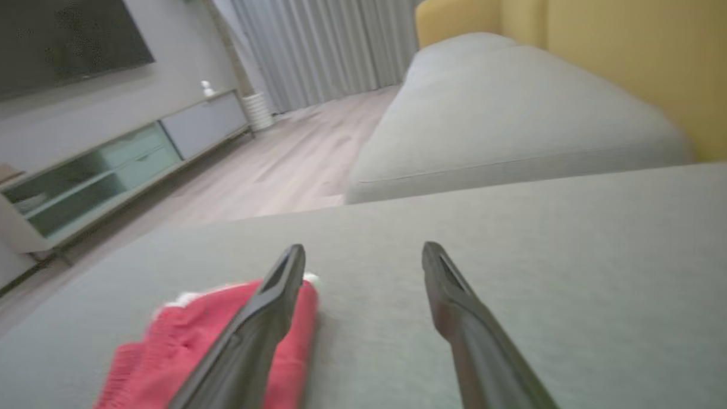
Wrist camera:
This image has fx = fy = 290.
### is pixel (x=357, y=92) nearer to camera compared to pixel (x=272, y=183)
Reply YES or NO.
NO

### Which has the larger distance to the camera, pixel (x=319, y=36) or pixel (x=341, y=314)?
Pixel (x=319, y=36)

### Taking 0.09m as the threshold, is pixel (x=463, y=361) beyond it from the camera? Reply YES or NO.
NO

